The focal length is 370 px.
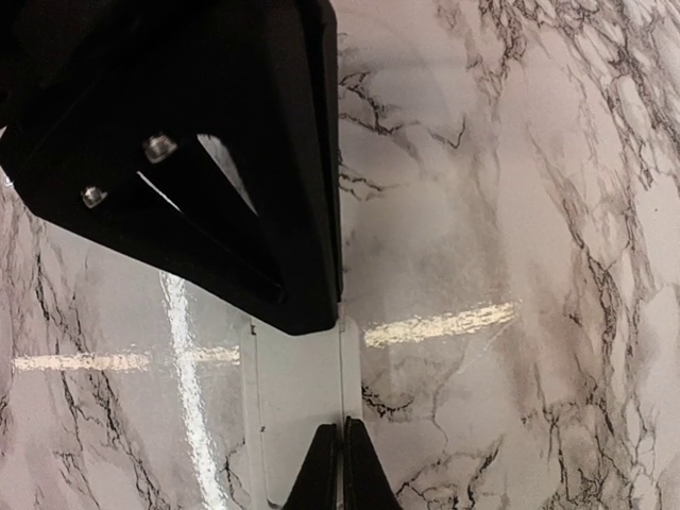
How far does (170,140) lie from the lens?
0.164 feet

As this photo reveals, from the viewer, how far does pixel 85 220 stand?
0.208 ft

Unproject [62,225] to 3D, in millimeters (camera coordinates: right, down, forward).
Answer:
(-58, -6, 64)

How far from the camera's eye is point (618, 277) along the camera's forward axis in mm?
123

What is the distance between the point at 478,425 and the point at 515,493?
0.124 feet

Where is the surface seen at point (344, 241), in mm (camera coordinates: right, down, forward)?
(4, -4, 127)

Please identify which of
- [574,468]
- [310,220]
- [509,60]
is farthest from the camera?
[509,60]

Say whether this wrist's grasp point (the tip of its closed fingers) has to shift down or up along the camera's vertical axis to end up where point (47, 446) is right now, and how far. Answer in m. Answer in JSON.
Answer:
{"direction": "down", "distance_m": 0.036}

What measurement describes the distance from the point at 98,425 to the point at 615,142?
0.261m

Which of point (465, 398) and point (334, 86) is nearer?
point (334, 86)

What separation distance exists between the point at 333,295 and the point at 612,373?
0.419 ft

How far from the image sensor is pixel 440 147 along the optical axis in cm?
13.3

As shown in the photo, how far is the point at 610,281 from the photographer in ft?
0.403

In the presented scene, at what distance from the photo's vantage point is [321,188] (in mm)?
66

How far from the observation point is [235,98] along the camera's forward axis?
1.74 inches

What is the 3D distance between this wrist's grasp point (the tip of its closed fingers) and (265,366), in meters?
0.029

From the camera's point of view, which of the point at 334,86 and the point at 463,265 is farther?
the point at 463,265

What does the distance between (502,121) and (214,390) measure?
0.153 m

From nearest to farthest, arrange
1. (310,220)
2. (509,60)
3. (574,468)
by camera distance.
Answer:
(310,220) → (574,468) → (509,60)

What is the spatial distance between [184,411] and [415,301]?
0.093m

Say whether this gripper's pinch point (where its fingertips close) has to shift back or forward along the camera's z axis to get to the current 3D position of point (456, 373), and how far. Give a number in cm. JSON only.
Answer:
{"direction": "forward", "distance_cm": 2.5}

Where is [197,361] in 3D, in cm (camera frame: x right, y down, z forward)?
(-4.8, 3.9, 12.1)

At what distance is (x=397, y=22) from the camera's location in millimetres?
144

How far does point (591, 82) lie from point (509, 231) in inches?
4.00

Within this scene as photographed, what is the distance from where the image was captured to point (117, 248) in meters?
0.071

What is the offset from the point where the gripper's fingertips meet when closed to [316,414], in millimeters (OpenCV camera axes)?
(-7, -6, 2)

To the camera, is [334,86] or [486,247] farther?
[486,247]
